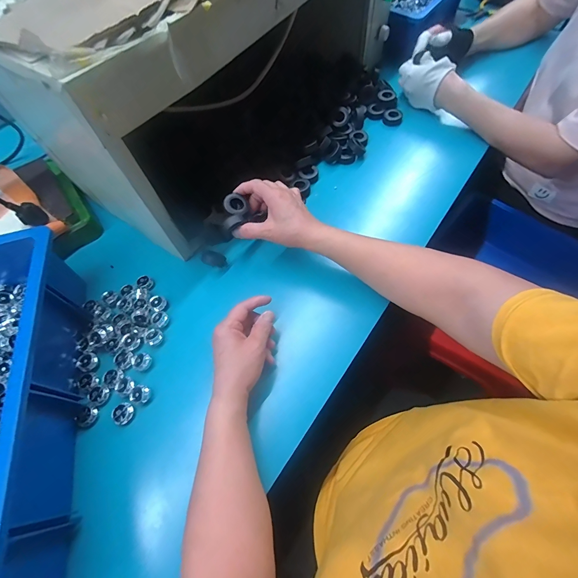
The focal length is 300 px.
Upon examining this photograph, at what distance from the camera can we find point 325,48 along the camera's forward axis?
62.1cm

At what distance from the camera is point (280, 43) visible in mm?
556

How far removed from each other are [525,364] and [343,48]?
2.259 feet

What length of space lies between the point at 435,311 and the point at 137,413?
0.387 meters

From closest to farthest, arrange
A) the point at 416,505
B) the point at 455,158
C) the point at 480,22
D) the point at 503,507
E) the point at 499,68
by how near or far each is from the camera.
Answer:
the point at 503,507
the point at 416,505
the point at 455,158
the point at 499,68
the point at 480,22

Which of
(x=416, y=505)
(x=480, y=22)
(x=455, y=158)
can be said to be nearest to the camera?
(x=416, y=505)

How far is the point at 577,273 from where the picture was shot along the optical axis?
0.692 metres

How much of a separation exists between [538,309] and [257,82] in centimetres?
56.0

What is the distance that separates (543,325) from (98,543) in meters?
0.515

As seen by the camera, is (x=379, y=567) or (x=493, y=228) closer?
(x=379, y=567)

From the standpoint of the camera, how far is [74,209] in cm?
52.8

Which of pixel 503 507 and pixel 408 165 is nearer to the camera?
pixel 503 507

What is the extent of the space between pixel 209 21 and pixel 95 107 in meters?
0.165

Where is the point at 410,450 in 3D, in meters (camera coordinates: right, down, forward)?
(0.133, 0.178, 0.334)

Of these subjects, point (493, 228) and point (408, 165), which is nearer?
point (408, 165)

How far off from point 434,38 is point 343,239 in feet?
1.780

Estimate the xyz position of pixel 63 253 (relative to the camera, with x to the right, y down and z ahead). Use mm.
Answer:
(-367, -57, 492)

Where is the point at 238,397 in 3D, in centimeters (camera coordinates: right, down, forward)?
(-5.6, 12.1, 33.7)

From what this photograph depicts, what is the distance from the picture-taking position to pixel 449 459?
10.08 inches

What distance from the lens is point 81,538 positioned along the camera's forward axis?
0.334m

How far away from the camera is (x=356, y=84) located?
64.8cm

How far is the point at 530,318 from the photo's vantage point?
25.5cm

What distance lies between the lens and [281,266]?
50.0 cm
